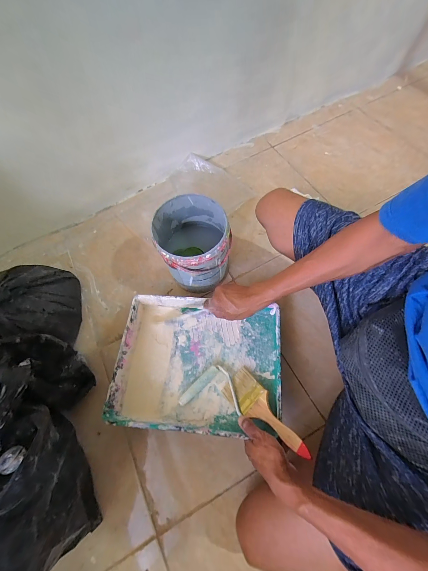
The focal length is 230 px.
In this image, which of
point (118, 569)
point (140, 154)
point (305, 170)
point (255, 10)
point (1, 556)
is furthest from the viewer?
point (305, 170)

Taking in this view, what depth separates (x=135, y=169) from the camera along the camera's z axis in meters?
0.71

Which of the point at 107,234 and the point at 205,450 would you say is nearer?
the point at 205,450

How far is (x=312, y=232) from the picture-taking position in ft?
1.42

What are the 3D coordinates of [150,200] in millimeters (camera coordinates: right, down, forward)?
(-206, -273, 756)

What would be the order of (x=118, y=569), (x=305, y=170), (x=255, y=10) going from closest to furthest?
1. (x=118, y=569)
2. (x=255, y=10)
3. (x=305, y=170)

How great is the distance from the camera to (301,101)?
83.5cm

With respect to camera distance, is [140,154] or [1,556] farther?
[140,154]

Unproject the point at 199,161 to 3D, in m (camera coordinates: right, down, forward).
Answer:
(-0.047, -0.406, 0.765)

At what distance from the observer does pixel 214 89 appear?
634 mm

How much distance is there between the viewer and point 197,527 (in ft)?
1.45

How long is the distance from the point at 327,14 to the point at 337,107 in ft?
1.12

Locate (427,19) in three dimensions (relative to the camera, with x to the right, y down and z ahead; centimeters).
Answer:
(77.4, -96.4, 85.1)

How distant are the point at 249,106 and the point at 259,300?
2.251 ft

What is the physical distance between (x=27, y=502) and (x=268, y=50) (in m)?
1.05

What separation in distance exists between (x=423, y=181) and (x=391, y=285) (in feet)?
0.50

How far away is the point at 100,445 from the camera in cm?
50.7

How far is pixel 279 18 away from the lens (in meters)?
0.57

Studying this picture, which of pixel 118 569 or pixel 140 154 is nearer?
pixel 118 569

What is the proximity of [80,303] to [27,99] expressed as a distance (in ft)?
1.48

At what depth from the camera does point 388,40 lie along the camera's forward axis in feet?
2.70

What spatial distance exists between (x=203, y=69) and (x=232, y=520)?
972 millimetres

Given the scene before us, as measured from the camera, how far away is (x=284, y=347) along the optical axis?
1.891ft
